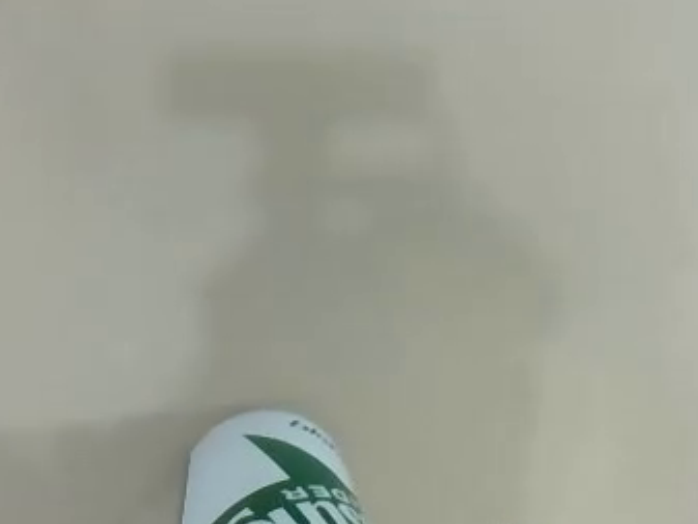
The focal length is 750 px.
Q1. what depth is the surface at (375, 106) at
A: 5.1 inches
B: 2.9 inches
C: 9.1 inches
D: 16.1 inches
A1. C: 9.1 inches

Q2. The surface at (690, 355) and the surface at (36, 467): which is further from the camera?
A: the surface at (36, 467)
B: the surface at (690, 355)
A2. B: the surface at (690, 355)

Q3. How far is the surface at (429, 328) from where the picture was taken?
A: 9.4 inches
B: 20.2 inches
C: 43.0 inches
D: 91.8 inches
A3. A: 9.4 inches

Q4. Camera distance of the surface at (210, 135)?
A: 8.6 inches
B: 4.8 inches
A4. A: 8.6 inches

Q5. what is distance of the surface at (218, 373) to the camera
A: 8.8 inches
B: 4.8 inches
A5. A: 8.8 inches

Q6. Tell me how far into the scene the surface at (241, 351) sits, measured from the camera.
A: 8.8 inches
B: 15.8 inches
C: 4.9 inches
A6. A: 8.8 inches

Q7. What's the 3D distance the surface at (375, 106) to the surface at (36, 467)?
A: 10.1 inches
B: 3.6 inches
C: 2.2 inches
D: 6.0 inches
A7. D: 6.0 inches

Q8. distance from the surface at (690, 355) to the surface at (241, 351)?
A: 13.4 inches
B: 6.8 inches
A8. B: 6.8 inches

